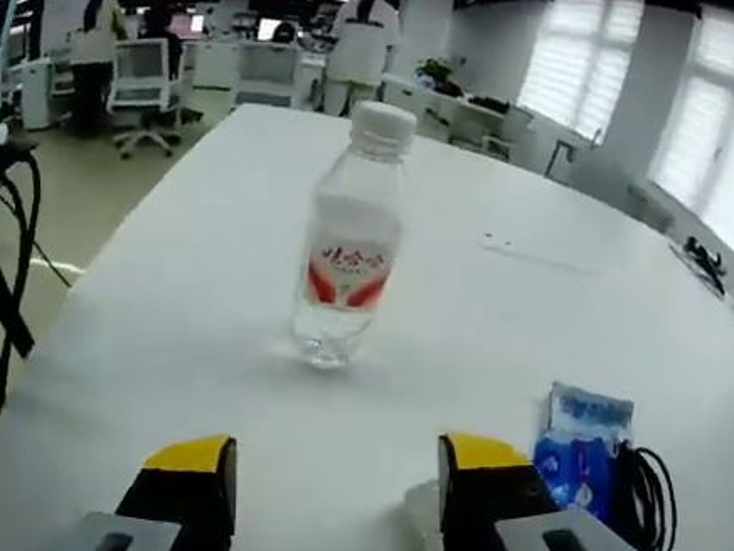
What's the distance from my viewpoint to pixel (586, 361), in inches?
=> The camera is 13.5 in from pixel (586, 361).
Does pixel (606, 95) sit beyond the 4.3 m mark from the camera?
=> no
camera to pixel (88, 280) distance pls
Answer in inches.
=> Roughly 9.7 in.
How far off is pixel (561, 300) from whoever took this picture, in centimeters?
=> 43.3 cm or so.
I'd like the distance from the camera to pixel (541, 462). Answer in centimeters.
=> The depth is 20.2 cm.
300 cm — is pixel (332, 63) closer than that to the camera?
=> yes
